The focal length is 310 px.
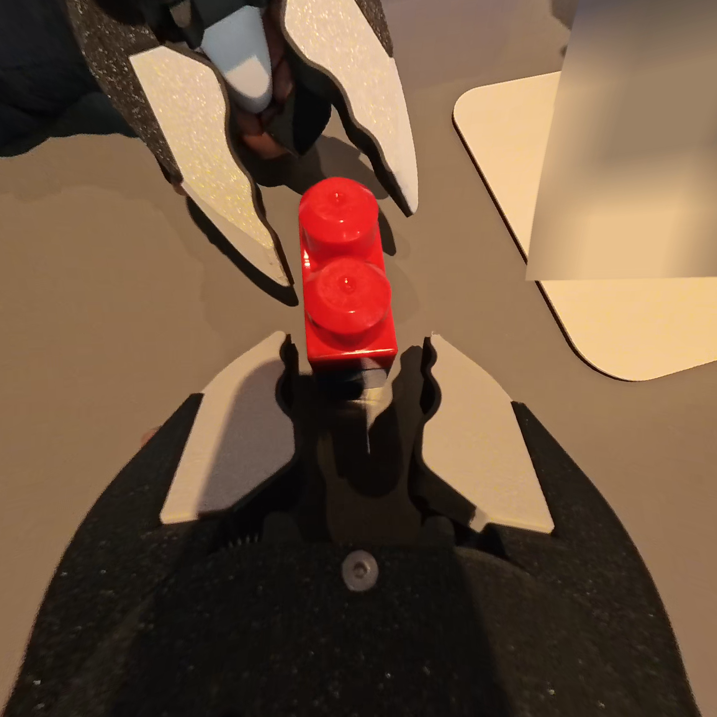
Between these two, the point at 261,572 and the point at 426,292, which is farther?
the point at 426,292

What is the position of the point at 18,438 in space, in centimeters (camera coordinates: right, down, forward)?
(-16.5, 3.9, 14.9)

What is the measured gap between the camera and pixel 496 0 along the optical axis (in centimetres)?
26.2

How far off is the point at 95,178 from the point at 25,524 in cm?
20.2

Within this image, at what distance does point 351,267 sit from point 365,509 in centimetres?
10.9

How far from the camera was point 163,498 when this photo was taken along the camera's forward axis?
0.06 m

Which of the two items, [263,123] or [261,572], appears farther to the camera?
[263,123]

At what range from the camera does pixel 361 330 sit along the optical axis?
9.0 centimetres

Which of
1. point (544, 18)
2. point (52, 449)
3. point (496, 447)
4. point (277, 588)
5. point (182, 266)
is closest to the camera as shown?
point (277, 588)

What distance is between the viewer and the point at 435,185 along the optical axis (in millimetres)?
200

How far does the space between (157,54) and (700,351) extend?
27.6 cm

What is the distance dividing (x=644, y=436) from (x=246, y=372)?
18.8 centimetres

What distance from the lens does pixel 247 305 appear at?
0.17 m

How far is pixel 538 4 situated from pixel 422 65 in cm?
13.2

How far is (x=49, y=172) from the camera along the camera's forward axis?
0.20 m

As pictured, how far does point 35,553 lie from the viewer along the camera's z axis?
13.4cm

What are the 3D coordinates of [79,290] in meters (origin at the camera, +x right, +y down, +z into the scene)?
(-0.159, -0.039, 0.174)

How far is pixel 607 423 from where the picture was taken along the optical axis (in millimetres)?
154

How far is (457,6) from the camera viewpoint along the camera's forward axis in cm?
25.9

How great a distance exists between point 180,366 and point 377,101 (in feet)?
0.50

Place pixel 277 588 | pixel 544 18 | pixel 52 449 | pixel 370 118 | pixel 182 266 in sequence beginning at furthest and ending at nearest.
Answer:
pixel 544 18, pixel 182 266, pixel 52 449, pixel 370 118, pixel 277 588

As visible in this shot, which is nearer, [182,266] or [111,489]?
[111,489]

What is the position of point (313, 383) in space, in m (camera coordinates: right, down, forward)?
(-0.023, 0.013, 0.160)
